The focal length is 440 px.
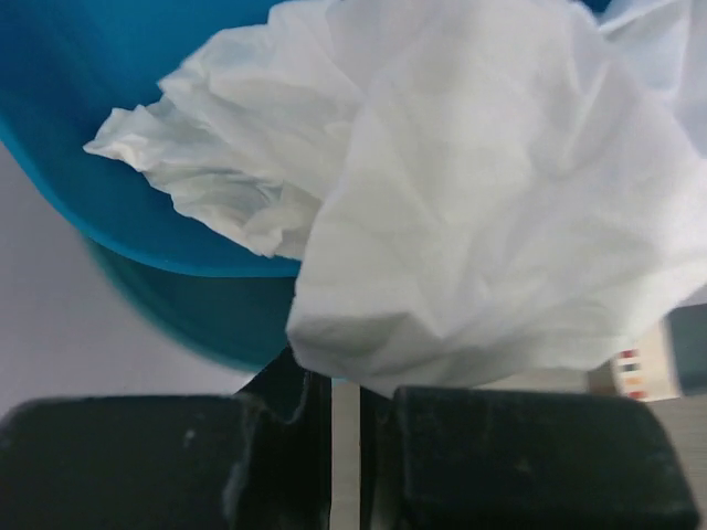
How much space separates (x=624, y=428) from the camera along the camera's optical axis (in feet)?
0.11

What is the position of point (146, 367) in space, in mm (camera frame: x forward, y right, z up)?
(338, -163, -78)

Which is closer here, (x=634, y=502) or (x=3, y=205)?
(x=634, y=502)

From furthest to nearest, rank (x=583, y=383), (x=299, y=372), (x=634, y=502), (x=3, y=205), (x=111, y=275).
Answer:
1. (x=583, y=383)
2. (x=3, y=205)
3. (x=111, y=275)
4. (x=299, y=372)
5. (x=634, y=502)

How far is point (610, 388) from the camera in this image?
0.44m

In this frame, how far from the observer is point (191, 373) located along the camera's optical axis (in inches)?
15.20

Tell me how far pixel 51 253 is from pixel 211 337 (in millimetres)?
131

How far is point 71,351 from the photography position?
0.28m

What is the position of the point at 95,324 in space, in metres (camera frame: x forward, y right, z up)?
(0.292, -0.176, -0.038)

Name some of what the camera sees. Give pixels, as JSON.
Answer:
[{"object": "paper scraps", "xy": [442, 199]}]

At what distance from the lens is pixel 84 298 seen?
0.28 m

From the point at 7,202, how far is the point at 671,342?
557 mm

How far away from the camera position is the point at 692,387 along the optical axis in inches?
16.71

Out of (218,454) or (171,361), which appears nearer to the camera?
(218,454)

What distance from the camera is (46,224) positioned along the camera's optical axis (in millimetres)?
259

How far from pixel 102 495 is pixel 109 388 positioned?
0.32 metres

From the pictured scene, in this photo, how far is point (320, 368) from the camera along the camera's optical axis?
0.295ft
